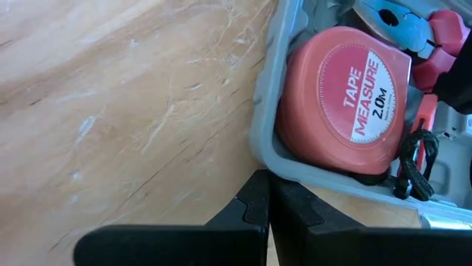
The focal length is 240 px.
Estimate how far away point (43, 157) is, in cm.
8.3
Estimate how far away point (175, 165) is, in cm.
9.8
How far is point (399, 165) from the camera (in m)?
0.11
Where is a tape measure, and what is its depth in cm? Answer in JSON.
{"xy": [341, 111], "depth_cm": 9.4}
